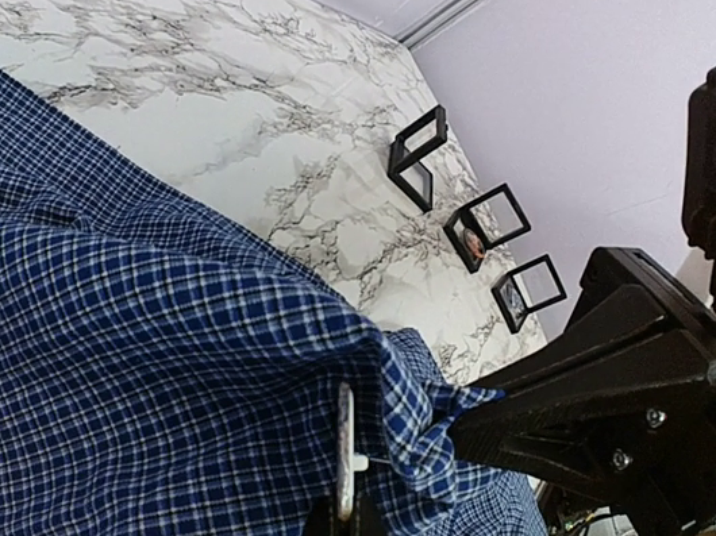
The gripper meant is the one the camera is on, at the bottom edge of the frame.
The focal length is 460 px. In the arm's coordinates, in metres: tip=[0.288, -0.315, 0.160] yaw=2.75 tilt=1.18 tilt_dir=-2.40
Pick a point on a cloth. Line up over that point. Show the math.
Cloth: pixel (123, 370)
Going straight down, the gripper lands at: (253, 517)
Gap right in the image ~ -0.036 m
Gap up in the image ~ 0.041 m
Image right, in the arm's axes = (cos(yaw), sin(yaw)) = (cos(2.75), sin(2.75)) = (-0.924, 0.382)
Image up, in the arm's axes = (-sin(yaw), cos(yaw)) = (-0.382, -0.924)
Move = gap right * image right + gap up * image up = -0.036 * (-0.924, 0.382) + 0.041 * (-0.382, -0.924) = (0.018, -0.052) m
New position = tip + move = (0.288, -0.315) + (0.018, -0.052) = (0.306, -0.367) m
Length of the move = sqrt(0.018**2 + (-0.052)**2) = 0.055 m
Already lined up (within 0.02 m)? 0.055 >= 0.02, so no
